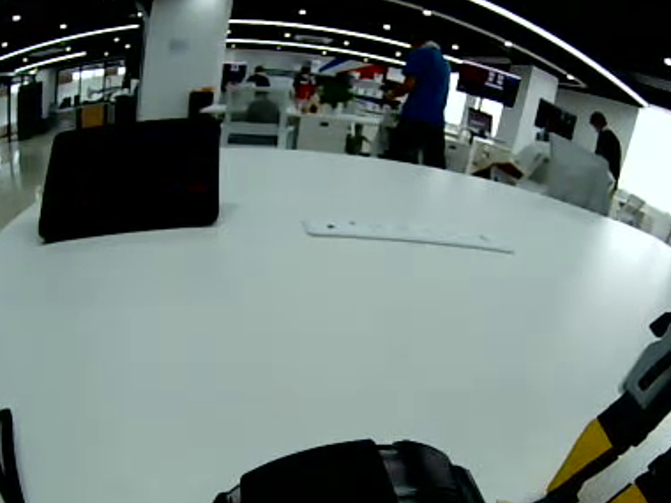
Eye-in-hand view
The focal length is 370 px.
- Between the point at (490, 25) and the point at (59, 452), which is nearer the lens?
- That's the point at (59, 452).
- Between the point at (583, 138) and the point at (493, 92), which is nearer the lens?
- That's the point at (493, 92).
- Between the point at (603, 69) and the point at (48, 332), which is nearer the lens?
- That's the point at (48, 332).
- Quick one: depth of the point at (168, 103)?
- I'd say 4.73 m.
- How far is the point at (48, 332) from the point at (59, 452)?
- Around 0.12 m.
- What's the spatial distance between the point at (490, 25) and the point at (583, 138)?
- The distance is about 2.53 m.
